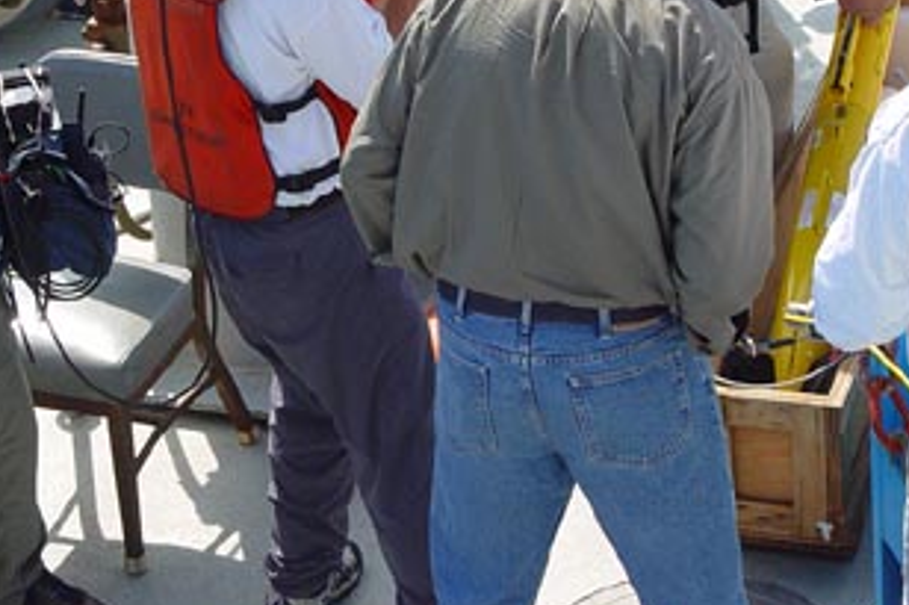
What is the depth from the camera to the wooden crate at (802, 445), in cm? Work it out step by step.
Edge pixels: (842, 357), (842, 557)
True size across the line of sight ≈ 34.8 cm
Size in pixels = 557 - 357 = 200 px
Focal length ≈ 2260 px
Distance = focal length * true size / size in pixels = 2260 * 34.8 / 200 = 393.2 cm
